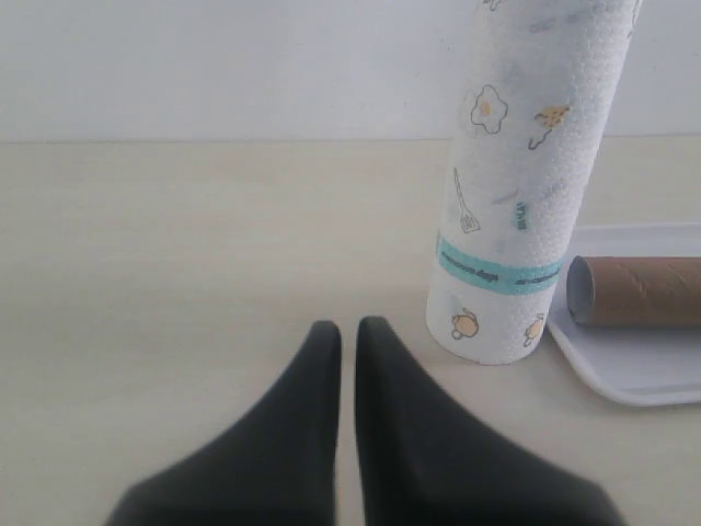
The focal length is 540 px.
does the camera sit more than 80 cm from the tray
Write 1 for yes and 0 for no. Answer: 0
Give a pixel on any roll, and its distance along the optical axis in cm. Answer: (515, 197), 30.0 cm
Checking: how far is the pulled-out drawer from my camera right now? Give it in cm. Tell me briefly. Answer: I can't tell, because I don't see any pulled-out drawer.
